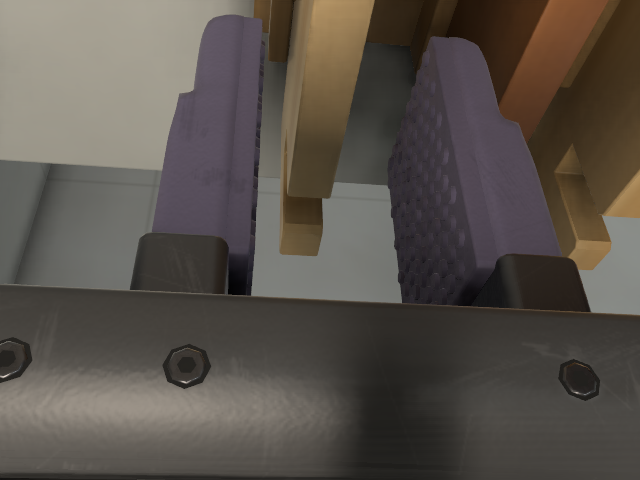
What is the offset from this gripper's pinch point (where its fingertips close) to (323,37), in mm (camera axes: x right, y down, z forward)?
(-2, -13, -3)

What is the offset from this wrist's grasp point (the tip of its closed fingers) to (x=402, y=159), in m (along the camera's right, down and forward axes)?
(0.015, 0.012, 0.002)

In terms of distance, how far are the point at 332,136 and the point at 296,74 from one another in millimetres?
21

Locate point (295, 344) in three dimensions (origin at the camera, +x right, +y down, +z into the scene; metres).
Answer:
(-0.003, 0.011, 0.066)

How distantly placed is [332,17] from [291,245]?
3.14 inches

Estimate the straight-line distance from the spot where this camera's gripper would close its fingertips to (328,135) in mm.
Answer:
20

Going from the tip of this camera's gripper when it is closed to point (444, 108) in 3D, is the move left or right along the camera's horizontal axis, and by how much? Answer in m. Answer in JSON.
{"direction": "right", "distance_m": 0.018}

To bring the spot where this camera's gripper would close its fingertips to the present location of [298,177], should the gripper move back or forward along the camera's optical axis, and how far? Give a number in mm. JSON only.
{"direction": "forward", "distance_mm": 32}

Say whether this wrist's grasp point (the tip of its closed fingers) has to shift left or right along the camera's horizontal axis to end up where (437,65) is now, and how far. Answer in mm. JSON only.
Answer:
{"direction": "right", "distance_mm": 18}

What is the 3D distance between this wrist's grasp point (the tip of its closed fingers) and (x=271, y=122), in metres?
0.11

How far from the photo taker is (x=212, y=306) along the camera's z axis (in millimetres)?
67

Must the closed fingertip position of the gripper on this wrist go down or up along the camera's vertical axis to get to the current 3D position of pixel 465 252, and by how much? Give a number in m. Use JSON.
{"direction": "down", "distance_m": 0.031}

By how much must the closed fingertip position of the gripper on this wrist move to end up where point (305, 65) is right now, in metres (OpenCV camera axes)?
(-0.006, -0.009, 0.003)

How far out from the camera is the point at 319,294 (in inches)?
36.73

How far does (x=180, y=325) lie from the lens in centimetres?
6.6

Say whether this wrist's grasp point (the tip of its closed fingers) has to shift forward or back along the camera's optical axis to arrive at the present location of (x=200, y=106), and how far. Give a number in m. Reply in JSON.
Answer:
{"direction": "back", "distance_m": 0.033}

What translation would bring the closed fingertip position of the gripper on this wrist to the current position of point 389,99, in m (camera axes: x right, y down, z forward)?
(0.023, -0.024, 0.100)

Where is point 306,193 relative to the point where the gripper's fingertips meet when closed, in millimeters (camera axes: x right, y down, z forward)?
(-6, 16, 37)

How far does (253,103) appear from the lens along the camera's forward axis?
97 millimetres
